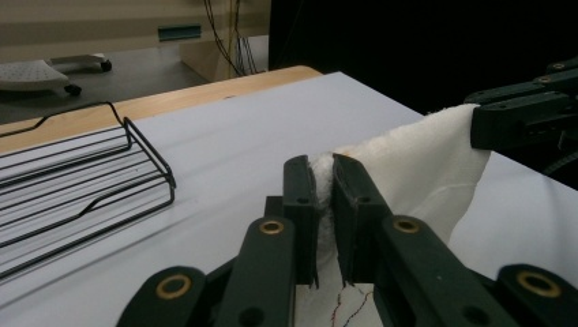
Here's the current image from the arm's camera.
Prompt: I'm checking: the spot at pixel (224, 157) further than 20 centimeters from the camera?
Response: yes

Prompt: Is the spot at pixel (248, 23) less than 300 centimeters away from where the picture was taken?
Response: yes

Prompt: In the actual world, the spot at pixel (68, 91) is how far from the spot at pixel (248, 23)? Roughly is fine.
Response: That's roughly 100 centimeters.

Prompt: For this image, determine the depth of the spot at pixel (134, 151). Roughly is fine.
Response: It's 34 centimeters away.

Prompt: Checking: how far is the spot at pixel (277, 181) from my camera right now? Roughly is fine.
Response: About 34 centimeters from the camera.

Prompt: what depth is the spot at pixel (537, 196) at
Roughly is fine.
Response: It's about 38 centimeters away.

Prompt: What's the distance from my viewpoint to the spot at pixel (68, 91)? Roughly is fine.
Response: About 151 centimeters.

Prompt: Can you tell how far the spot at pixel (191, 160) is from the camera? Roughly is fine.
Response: 35 centimeters.

